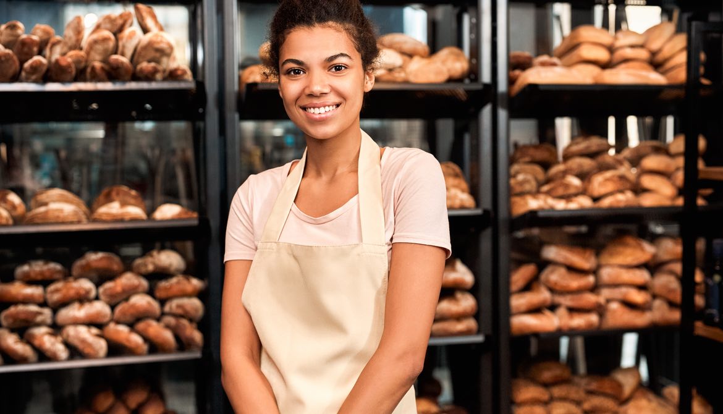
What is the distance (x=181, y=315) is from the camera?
216 centimetres

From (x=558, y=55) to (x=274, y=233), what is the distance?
179cm

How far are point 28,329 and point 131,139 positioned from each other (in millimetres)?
781

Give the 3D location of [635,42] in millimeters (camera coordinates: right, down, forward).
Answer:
(1066, -638, 2445)

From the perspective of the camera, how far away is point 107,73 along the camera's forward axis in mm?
2012

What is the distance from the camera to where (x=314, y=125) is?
3.72 feet

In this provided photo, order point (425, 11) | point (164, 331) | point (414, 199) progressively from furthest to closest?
point (425, 11)
point (164, 331)
point (414, 199)

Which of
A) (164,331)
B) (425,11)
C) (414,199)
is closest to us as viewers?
(414,199)

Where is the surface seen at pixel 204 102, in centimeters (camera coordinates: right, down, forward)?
(-52, -34, 208)

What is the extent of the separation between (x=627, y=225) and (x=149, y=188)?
75.4 inches

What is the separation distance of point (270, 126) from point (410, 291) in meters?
1.60

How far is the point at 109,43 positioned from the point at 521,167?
1528 mm

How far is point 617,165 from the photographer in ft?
7.88

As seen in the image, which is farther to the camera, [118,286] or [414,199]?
[118,286]

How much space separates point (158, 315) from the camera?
84.0 inches

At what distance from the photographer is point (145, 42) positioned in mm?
2023

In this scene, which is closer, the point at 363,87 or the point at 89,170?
the point at 363,87

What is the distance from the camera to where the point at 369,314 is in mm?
1096

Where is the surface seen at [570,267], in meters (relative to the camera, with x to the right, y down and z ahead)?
(0.80, 0.23, 2.41)

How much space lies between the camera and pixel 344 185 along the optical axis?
1.21 metres

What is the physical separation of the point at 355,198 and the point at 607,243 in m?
1.65

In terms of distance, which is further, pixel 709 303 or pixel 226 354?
pixel 709 303

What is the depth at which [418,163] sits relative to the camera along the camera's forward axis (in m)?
1.11
